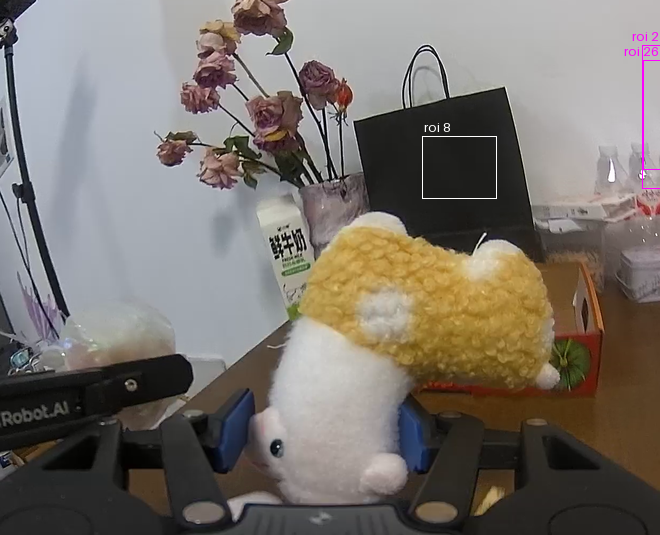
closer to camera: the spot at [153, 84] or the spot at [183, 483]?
Looks like the spot at [183, 483].
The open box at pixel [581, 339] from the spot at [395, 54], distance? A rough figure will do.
Around 571 mm.
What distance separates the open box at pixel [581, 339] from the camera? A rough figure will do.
Approximately 302 mm.
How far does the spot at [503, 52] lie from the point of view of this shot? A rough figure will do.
Its depth is about 554 mm.
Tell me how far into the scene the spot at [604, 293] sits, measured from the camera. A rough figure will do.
Its depth is about 508 mm.
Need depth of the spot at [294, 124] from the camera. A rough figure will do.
About 568 mm.
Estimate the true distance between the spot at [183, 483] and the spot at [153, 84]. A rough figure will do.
Straight line: 1079 mm.
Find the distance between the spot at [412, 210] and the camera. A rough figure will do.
Somewhere near 607 mm.
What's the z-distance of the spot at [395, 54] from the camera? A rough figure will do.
It's roughly 637 mm from the lens.
